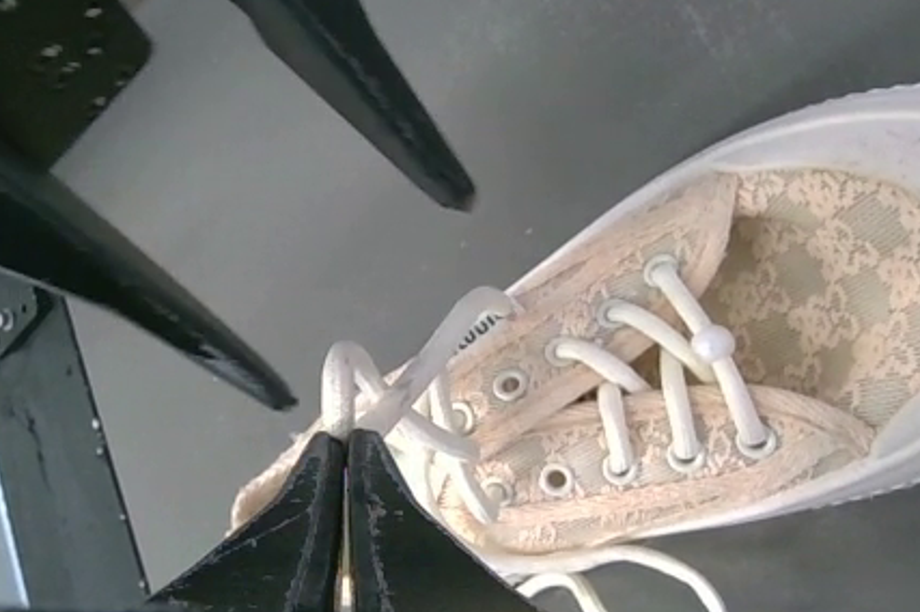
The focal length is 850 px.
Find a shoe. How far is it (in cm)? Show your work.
Position in the image: (811, 320)
Edges: (644, 190), (811, 506)
Apparent size = √((811 − 644)² + (506 − 190)²) = 357 px
True size ≈ 8.8 cm
Distance from the camera = focal length × true size ÷ apparent size = 850 × 8.8 ÷ 357 = 21.0 cm
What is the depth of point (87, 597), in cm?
48.0
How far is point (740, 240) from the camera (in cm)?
21.0
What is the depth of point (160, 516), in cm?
44.0
